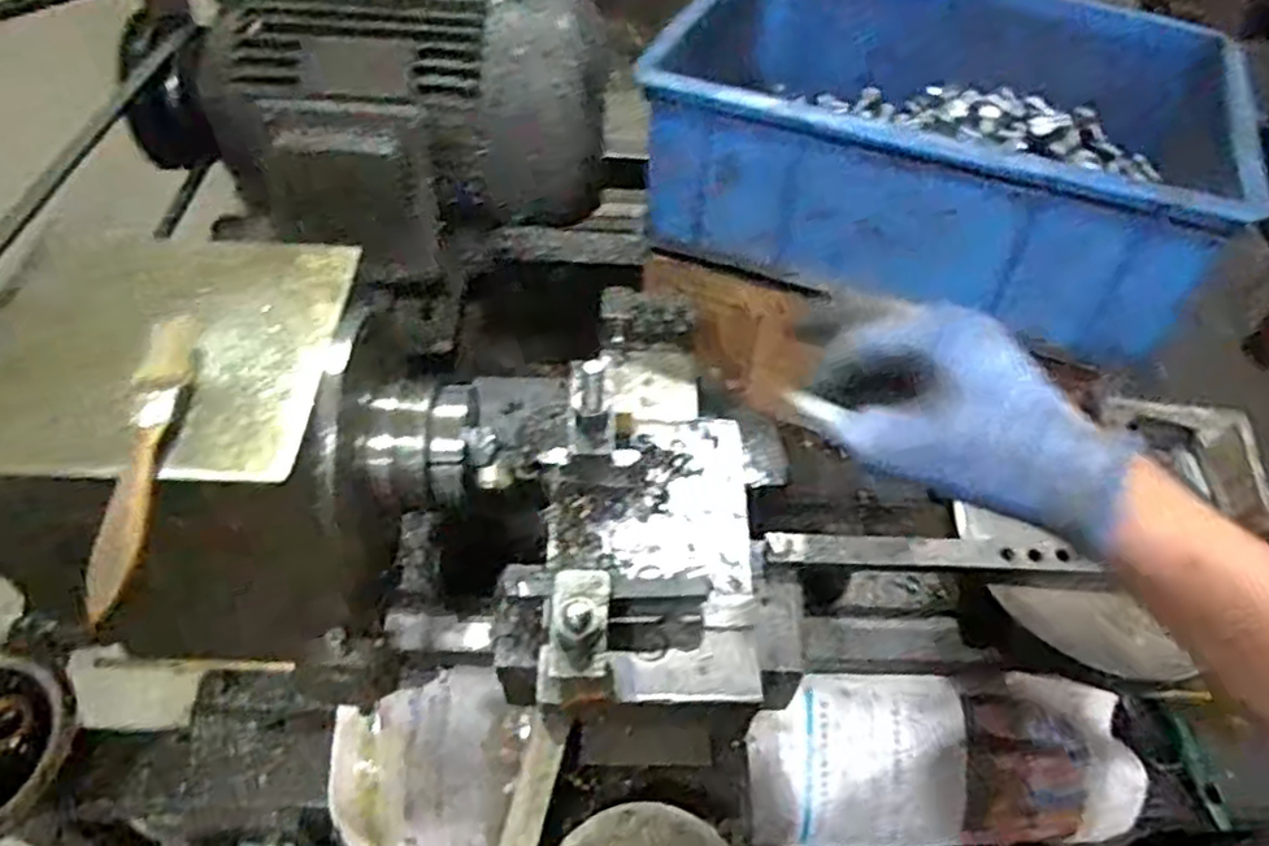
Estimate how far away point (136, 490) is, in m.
0.37
